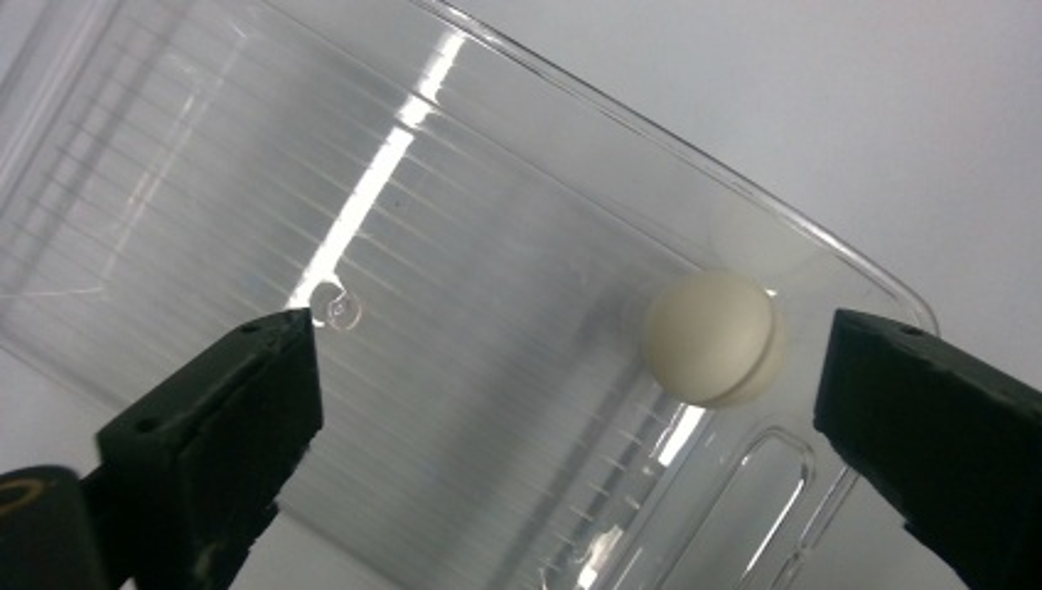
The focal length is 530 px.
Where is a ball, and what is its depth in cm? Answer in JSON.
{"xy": [711, 338], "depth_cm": 13.5}
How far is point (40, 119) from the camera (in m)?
0.185
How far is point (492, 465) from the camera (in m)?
0.180
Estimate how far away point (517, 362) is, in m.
0.179
